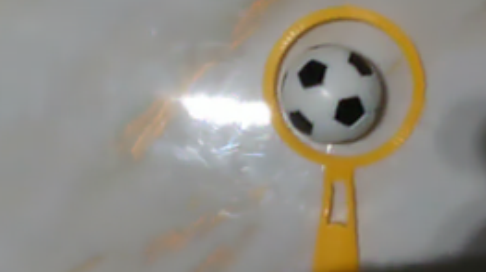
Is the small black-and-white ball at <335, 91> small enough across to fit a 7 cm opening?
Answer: yes
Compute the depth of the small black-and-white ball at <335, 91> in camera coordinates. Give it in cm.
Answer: ~27.8 cm
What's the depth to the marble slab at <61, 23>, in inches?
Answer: ~12.6 in
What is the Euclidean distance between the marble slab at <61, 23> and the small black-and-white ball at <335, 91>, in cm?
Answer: ~11.4 cm
